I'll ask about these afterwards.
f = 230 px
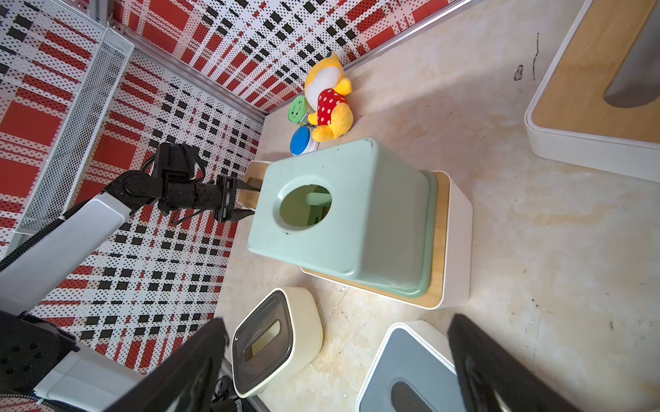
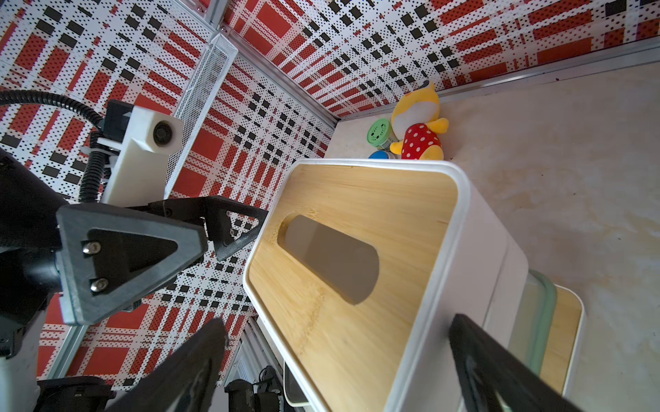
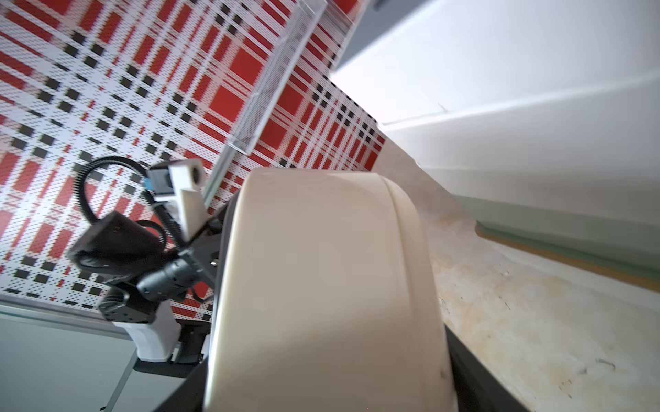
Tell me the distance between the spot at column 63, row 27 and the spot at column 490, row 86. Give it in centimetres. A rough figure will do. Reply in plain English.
The distance from the spot at column 63, row 27 to the spot at column 490, row 86 is 81 centimeters.
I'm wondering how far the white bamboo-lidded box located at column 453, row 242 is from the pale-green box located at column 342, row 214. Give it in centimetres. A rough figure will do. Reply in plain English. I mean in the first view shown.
The distance separating the pale-green box located at column 342, row 214 and the white bamboo-lidded box located at column 453, row 242 is roughly 13 centimeters.
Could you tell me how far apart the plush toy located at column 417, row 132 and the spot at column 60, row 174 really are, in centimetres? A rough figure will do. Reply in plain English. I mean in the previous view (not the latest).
Measured in 3D, the distance from the plush toy located at column 417, row 132 to the spot at column 60, row 174 is 79 centimeters.
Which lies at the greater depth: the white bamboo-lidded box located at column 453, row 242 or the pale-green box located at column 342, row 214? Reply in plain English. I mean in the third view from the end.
Between the white bamboo-lidded box located at column 453, row 242 and the pale-green box located at column 342, row 214, the one lying at greater depth is the white bamboo-lidded box.
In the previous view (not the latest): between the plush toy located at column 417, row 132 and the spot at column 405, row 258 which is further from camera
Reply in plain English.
Between the plush toy located at column 417, row 132 and the spot at column 405, row 258, the greater distance from the camera belongs to the plush toy located at column 417, row 132.
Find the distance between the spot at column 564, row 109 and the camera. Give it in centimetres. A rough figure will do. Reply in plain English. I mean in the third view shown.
The distance between the lens and the spot at column 564, row 109 is 10 centimeters.
